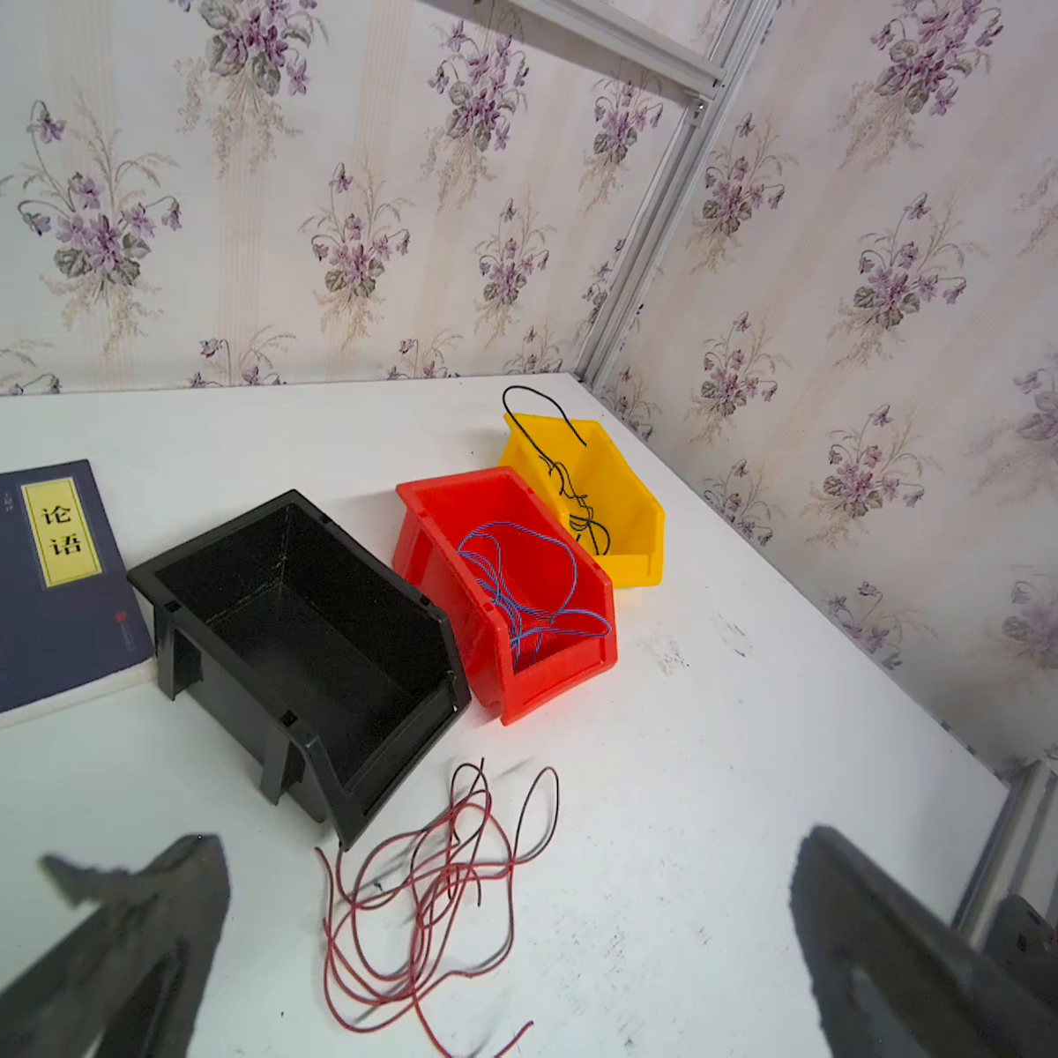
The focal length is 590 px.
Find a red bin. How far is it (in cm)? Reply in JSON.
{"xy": [454, 504], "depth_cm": 50.1}
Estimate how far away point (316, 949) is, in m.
0.303
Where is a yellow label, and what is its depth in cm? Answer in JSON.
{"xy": [55, 504], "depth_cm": 41.8}
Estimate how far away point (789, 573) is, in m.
0.814
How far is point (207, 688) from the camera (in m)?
0.350
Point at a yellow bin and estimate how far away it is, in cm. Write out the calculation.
Position in the image: (624, 504)
Edge pixels: (523, 414), (663, 565)
Span in the image = √((663 - 523)² + (565 - 414)²) = 206 px
Real span ≈ 19.7 cm
Distance = focal length · real span / span in the image = 590 · 19.7 / 206 = 56.4 cm
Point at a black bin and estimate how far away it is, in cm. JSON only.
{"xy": [313, 651], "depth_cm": 41.7}
